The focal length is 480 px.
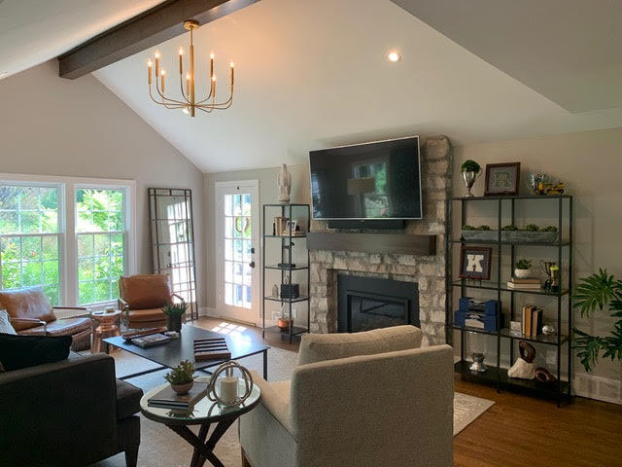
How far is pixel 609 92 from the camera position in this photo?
2.89m

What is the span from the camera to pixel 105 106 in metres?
6.18

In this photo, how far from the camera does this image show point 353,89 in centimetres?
458

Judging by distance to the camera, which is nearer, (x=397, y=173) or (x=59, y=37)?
(x=59, y=37)

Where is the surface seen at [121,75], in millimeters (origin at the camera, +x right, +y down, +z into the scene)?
(-2284, -1908, 5844)

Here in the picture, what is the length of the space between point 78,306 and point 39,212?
124cm

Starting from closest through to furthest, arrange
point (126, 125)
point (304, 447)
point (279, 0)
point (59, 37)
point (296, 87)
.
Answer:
1. point (304, 447)
2. point (59, 37)
3. point (279, 0)
4. point (296, 87)
5. point (126, 125)

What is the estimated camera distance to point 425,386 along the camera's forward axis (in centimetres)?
245

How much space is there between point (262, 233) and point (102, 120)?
2500mm

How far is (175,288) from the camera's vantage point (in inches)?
274

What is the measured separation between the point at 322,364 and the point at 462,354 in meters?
2.91

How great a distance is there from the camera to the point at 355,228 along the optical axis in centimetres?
555

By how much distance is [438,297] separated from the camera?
483 centimetres

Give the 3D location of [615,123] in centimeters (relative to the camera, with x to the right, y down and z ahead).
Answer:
(244, -88, 387)

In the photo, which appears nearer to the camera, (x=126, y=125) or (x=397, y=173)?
(x=397, y=173)

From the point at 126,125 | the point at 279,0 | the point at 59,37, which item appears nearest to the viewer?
the point at 59,37

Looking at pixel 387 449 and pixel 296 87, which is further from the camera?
pixel 296 87

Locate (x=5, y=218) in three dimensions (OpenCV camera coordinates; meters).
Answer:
(-3.44, -0.17, 5.44)

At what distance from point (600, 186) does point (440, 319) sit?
185 cm

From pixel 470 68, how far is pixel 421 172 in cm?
123

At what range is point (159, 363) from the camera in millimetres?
3648

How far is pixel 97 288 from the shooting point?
246 inches

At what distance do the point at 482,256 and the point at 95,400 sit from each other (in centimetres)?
338
